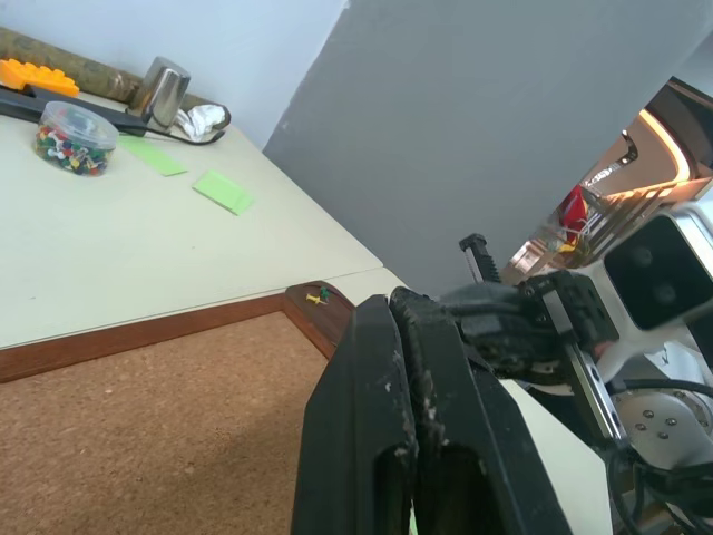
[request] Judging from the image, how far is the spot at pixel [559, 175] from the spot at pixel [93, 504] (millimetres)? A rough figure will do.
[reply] 883 millimeters
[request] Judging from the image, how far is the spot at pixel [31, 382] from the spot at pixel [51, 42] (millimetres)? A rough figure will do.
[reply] 507 millimeters
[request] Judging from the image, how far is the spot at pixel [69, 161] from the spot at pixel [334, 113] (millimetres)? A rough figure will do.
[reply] 594 millimeters
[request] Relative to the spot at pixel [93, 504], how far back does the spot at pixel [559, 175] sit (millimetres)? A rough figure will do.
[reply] 668 millimeters
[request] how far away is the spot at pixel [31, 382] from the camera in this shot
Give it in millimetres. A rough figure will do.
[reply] 205 millimeters
